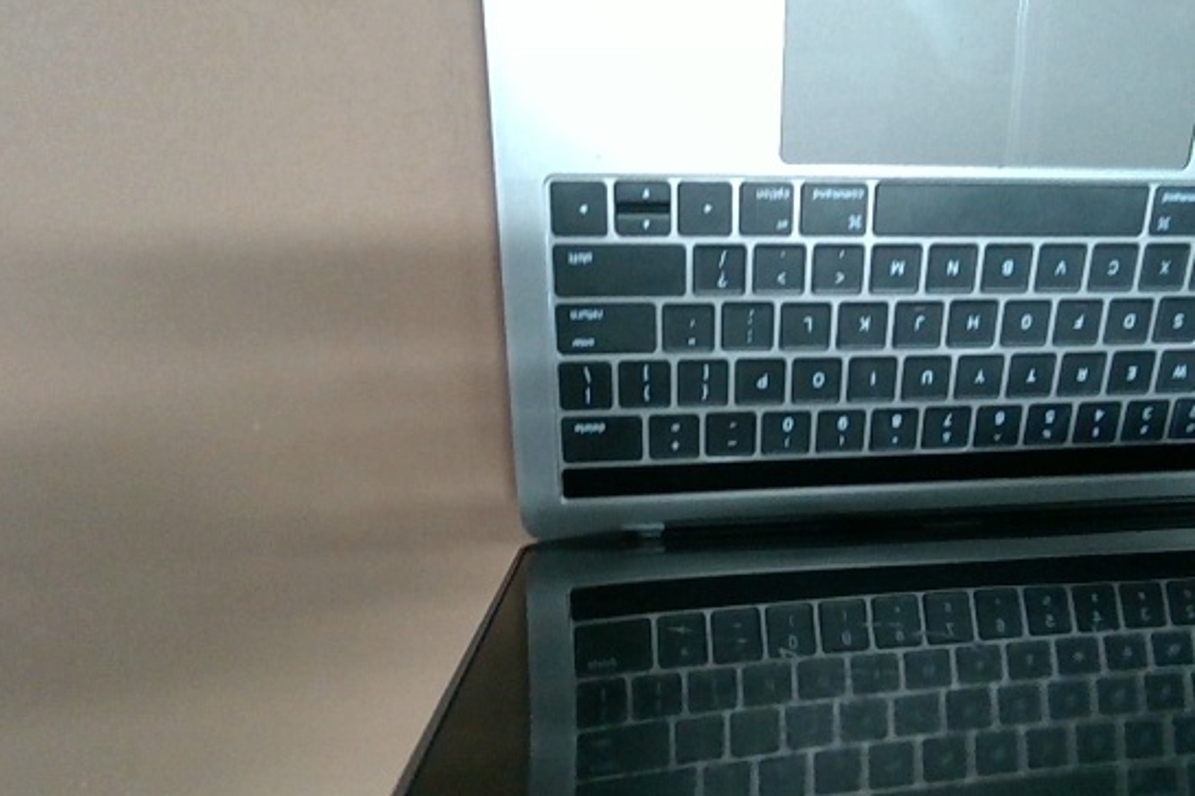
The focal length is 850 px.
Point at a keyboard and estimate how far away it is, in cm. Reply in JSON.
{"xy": [761, 330], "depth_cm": 27.2}
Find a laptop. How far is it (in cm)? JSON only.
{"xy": [946, 224], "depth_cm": 26.7}
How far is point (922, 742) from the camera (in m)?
0.160
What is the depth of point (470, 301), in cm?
26.2
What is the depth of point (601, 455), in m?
0.280
